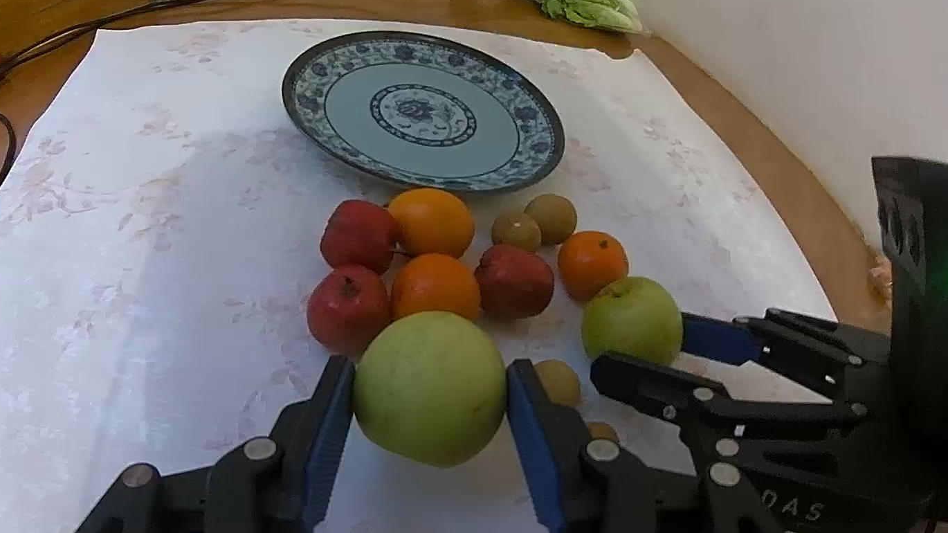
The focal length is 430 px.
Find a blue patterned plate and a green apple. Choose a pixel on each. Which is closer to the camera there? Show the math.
Blue patterned plate: at (411, 109), depth ~ 25.7 cm
Green apple: at (430, 378), depth ~ 10.3 cm
Compare the depths: 10.3 < 25.7
Closer to the camera: green apple
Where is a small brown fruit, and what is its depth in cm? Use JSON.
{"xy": [557, 219], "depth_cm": 20.6}
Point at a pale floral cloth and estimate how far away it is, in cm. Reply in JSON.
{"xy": [146, 265], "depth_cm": 15.8}
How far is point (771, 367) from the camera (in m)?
0.14
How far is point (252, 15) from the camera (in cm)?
33.0
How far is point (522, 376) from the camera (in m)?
0.11
